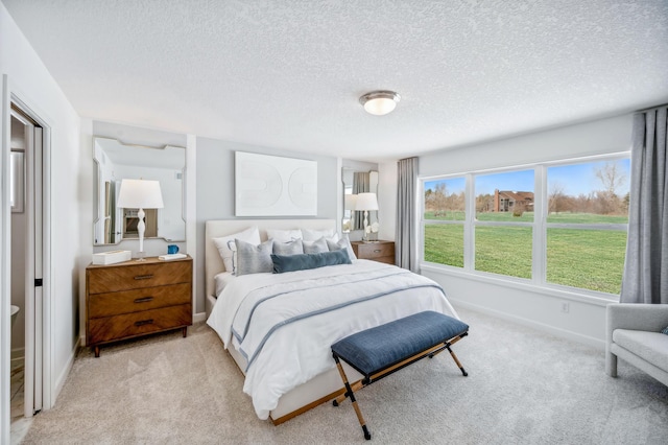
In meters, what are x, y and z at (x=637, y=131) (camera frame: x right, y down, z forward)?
(2.85, -0.86, 2.65)

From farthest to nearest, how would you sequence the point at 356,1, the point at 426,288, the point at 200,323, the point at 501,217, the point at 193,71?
the point at 501,217
the point at 200,323
the point at 426,288
the point at 193,71
the point at 356,1

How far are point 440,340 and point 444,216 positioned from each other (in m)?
2.99

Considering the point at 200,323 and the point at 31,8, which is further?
the point at 200,323

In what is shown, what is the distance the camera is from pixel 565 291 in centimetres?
321

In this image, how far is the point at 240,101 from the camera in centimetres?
254

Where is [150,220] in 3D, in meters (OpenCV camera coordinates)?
(-2.16, -0.02, 3.33)

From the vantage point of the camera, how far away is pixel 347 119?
9.77 ft

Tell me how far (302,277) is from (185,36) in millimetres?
2116

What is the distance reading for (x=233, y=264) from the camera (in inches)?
135

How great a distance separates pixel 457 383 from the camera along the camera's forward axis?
2.28 m

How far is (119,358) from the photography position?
8.64 ft

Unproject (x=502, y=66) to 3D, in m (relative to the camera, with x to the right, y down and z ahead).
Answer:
(1.13, -1.05, 1.90)

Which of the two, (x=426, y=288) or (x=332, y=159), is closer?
(x=426, y=288)

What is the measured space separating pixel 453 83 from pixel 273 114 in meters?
1.67

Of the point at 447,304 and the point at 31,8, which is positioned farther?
the point at 447,304

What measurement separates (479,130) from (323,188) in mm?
2409

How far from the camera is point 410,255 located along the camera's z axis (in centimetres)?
481

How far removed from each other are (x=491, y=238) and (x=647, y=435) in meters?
3.68

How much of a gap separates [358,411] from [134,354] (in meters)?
2.28

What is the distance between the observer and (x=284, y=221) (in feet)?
13.9

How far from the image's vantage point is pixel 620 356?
2258 millimetres

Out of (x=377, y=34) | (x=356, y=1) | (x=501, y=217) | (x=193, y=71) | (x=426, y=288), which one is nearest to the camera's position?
(x=356, y=1)
